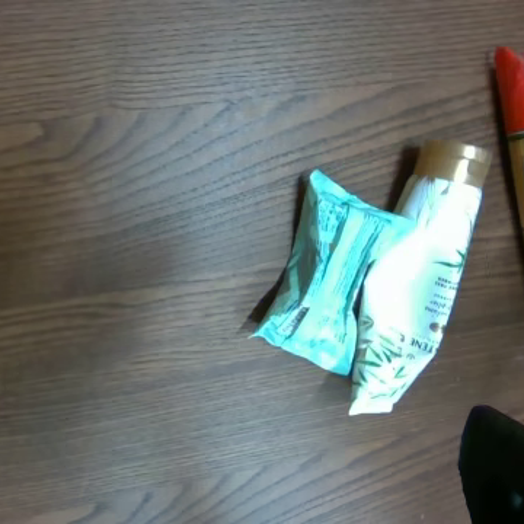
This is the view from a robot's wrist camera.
(1) The gripper tips — how far from the teal packet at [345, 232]?
Solution: 10.0 inches
